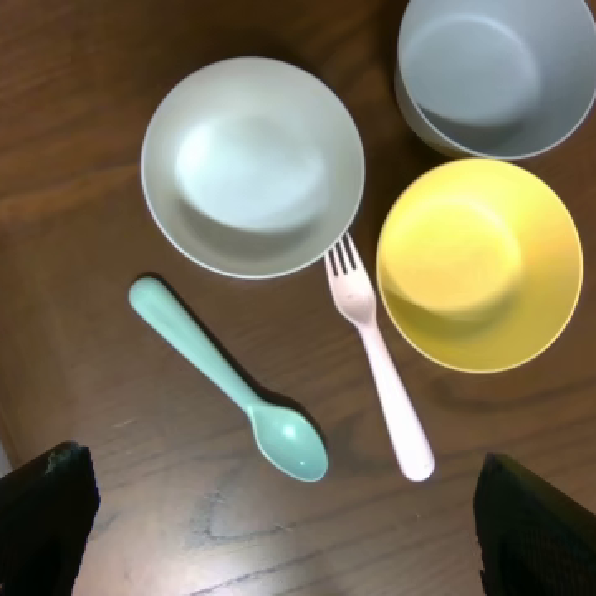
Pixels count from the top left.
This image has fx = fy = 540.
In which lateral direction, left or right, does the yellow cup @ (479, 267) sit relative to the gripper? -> right
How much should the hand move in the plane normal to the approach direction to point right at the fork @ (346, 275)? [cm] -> 4 cm to the right, then 6 cm down
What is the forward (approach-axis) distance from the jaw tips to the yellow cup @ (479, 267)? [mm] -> approximately 245 mm
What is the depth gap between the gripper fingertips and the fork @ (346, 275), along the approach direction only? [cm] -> approximately 24 cm
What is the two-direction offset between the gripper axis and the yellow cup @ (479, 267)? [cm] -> 13 cm to the right, then 5 cm down
